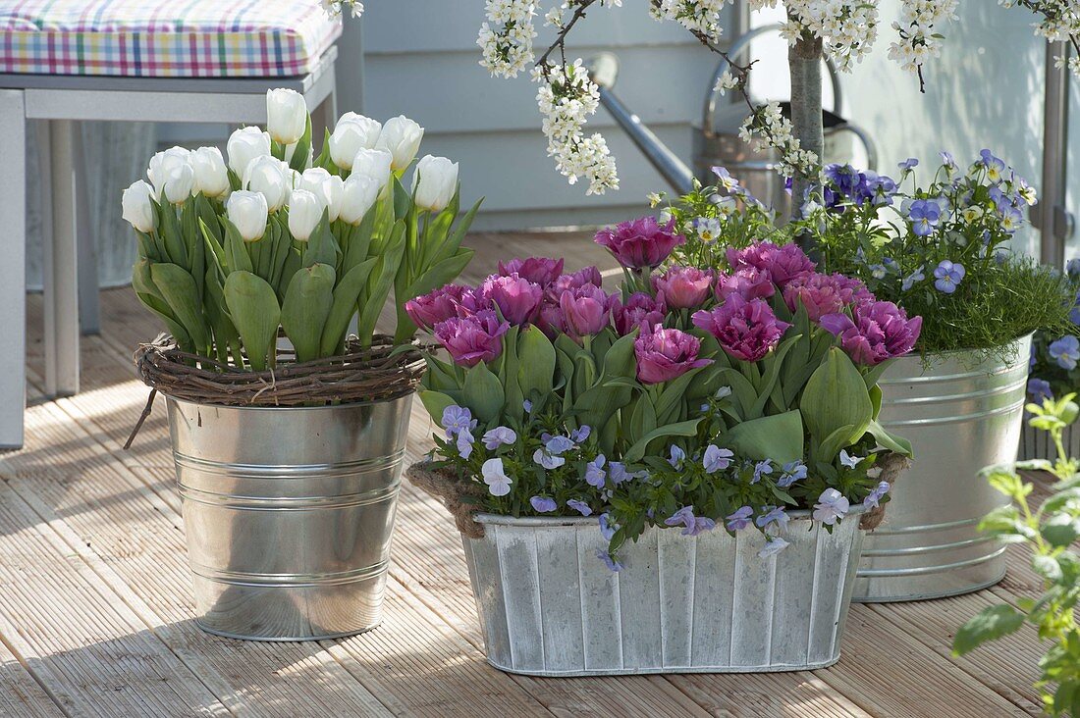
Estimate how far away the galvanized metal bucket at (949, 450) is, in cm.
341.5
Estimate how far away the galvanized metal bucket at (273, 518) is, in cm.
332.0
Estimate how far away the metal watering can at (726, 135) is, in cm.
453.5
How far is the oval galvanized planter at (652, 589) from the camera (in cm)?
323.9
